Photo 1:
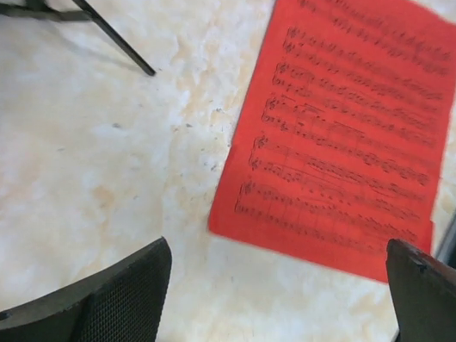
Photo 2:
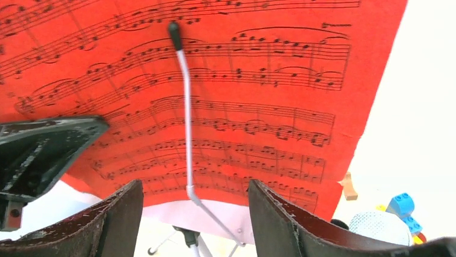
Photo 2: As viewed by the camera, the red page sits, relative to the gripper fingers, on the left.
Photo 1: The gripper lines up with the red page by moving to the right.
